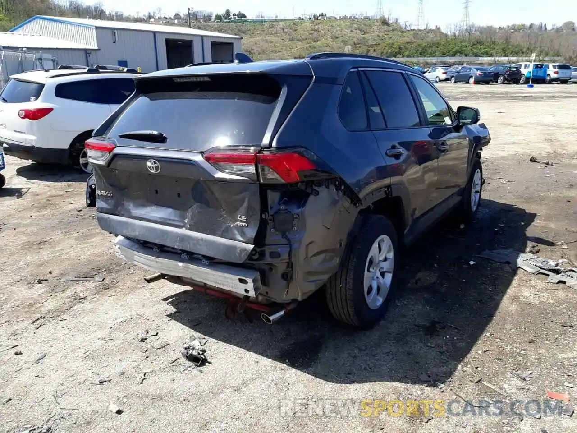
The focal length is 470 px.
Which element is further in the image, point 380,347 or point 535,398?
point 380,347

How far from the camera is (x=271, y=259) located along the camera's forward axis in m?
2.82

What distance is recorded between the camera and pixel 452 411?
2.78 meters

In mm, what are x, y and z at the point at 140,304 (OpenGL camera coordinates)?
(-1284, -760, -4105)

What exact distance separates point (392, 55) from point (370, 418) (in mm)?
68761

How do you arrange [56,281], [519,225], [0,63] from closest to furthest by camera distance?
[56,281] → [519,225] → [0,63]

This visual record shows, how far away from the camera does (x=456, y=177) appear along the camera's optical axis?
5.20m

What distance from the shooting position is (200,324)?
377 cm

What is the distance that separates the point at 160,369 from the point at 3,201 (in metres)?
5.60

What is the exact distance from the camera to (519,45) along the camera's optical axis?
224ft

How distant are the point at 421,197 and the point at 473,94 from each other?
2720cm

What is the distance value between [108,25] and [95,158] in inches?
1141

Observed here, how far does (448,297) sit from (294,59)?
7.99 feet

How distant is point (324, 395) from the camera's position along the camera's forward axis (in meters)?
2.94

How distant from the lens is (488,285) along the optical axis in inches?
173

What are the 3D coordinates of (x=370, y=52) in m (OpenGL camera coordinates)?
(12.07, 24.05, -69.50)

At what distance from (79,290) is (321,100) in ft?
9.43

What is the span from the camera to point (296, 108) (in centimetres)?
293

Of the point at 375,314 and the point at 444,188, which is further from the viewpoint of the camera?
the point at 444,188

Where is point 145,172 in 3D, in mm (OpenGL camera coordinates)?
(-965, 293, -3193)

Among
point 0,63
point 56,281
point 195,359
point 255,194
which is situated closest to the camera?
point 255,194

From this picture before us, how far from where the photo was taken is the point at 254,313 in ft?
12.6
